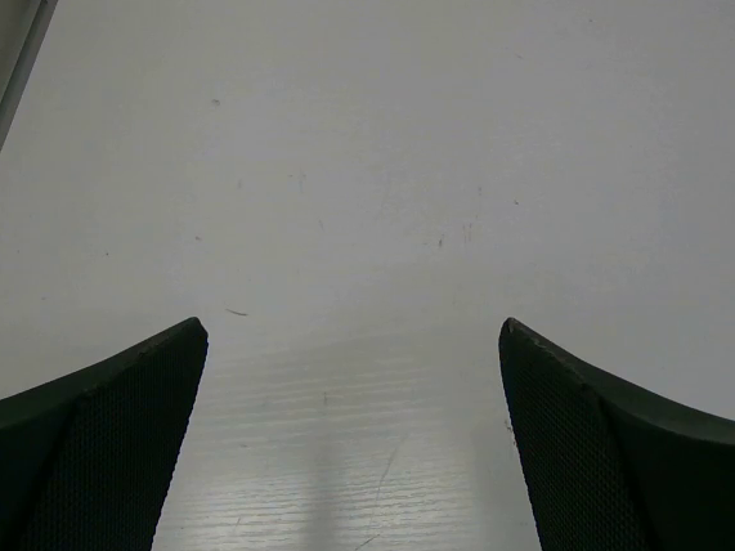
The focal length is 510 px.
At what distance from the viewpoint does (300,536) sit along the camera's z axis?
0.21m

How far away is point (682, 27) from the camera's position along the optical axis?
1.087 ft

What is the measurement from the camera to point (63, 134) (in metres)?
0.34

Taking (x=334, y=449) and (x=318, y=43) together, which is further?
(x=318, y=43)

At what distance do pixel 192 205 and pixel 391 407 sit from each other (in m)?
0.17

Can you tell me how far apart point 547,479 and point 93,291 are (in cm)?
25.5

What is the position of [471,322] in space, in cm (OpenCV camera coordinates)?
(5.0, 2.3, 24.4)

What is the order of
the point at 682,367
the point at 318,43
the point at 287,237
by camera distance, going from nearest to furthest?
the point at 682,367
the point at 287,237
the point at 318,43

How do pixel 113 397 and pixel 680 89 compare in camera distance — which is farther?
pixel 680 89

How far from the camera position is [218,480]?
22.0 centimetres

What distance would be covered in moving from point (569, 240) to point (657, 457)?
0.689 feet

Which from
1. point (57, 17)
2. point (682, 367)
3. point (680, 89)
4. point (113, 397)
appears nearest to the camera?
point (113, 397)

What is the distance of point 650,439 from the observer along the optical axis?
0.07 meters

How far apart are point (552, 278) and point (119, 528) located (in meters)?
0.21

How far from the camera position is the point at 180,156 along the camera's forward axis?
1.045 ft

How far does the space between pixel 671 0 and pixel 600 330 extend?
0.26 metres

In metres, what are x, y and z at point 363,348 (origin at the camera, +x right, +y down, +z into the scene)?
(-0.002, 0.035, 0.243)

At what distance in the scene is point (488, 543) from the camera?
7.81 inches

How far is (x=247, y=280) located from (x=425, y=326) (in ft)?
0.32

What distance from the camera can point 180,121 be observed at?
0.34 meters

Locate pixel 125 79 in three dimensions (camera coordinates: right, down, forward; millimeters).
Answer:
(-176, -143, 363)

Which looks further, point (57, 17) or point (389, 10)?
point (57, 17)

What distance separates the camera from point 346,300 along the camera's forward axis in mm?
257
